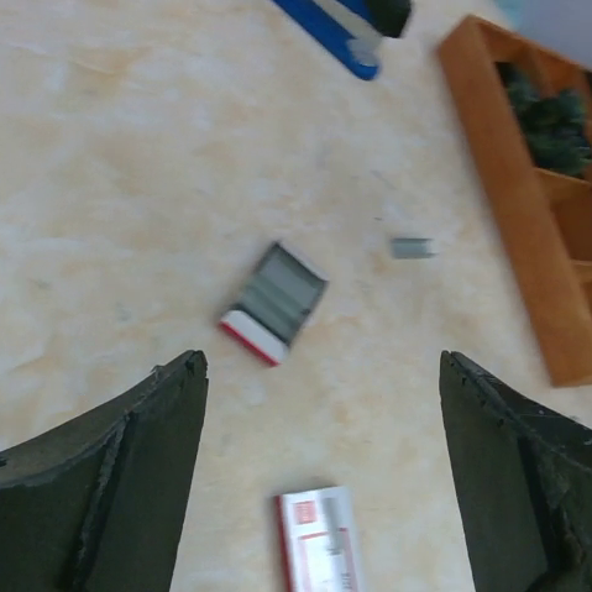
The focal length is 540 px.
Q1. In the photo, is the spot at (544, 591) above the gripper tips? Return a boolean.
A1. False

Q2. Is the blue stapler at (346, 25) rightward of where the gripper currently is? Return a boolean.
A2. True

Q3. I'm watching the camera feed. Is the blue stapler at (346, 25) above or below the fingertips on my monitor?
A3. Above

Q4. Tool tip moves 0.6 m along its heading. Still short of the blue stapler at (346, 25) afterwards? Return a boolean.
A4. False

